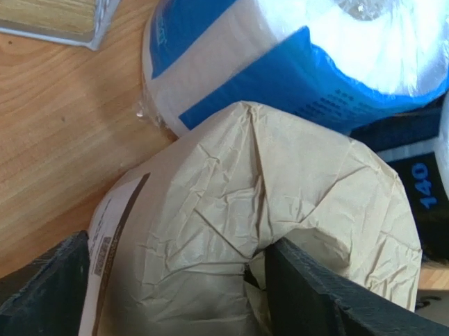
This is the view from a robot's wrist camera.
Query: How far is it from the fingertips to the tan roll located at (x=218, y=195) in mm? A rough figure will do. Number only.
Result: 27
